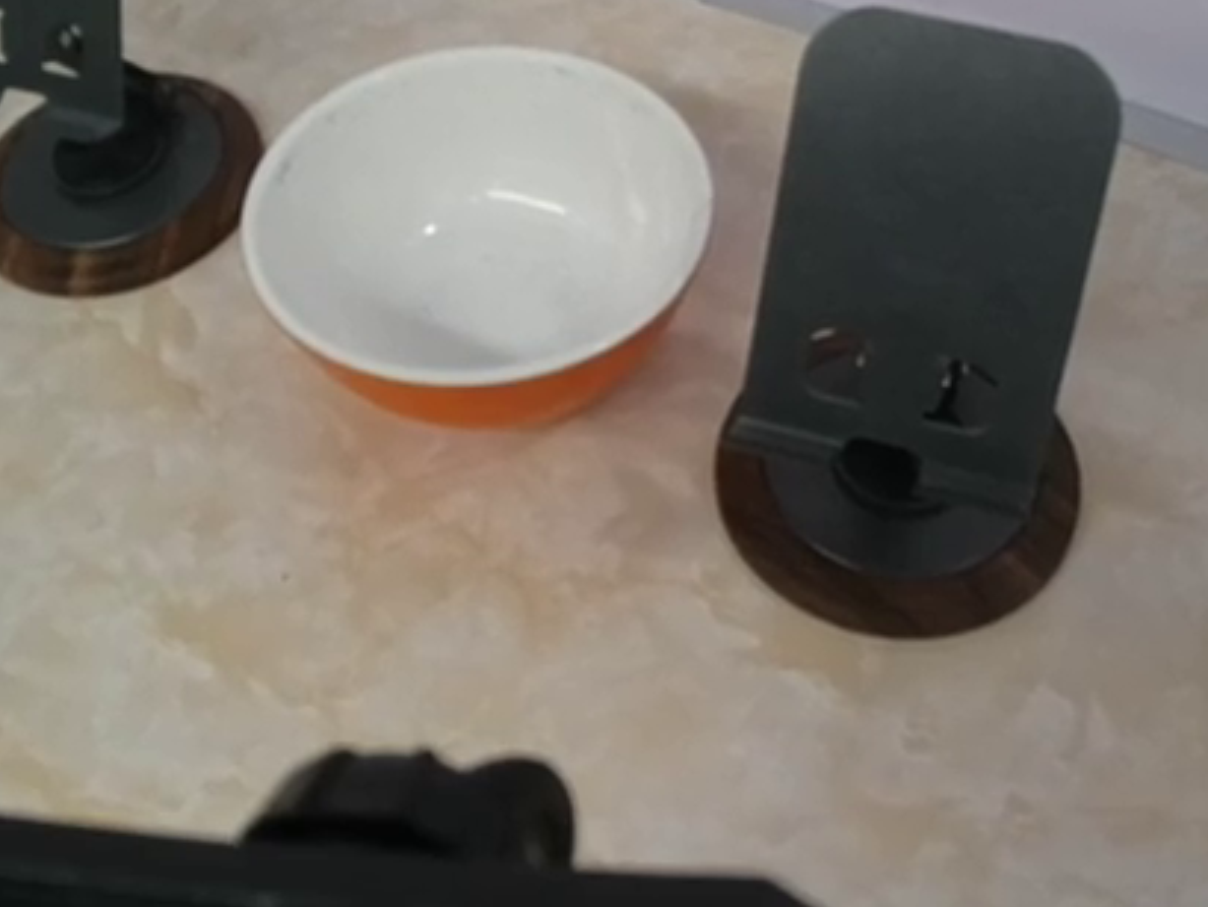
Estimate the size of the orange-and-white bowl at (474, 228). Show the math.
True size ≈ 11.5 cm
Edge pixels: (243, 236), (707, 236)
Apparent size = 707 − 243 = 464 px
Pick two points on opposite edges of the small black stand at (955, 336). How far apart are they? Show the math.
True size ≈ 6.6 cm
Edge pixels: (763, 296), (1064, 359)
Apparent size = √((1064 − 763)² + (359 − 296)²) = 308 px
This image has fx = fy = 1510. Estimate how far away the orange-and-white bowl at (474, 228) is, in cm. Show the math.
Depth = focal length × true size ÷ apparent size = 1510 × 11.5 ÷ 464 = 37.4 cm
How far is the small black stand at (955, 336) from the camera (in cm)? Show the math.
Depth = focal length × true size ÷ apparent size = 1510 × 6.6 ÷ 308 = 32.4 cm
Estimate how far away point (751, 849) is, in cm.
32.3
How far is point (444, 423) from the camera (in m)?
0.364
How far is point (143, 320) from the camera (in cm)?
41.5
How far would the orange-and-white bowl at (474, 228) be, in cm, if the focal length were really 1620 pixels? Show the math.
Depth = focal length × true size ÷ apparent size = 1620 × 11.5 ÷ 464 = 40.2 cm
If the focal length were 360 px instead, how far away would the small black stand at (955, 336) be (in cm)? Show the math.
Depth = focal length × true size ÷ apparent size = 360 × 6.6 ÷ 308 = 7.7 cm
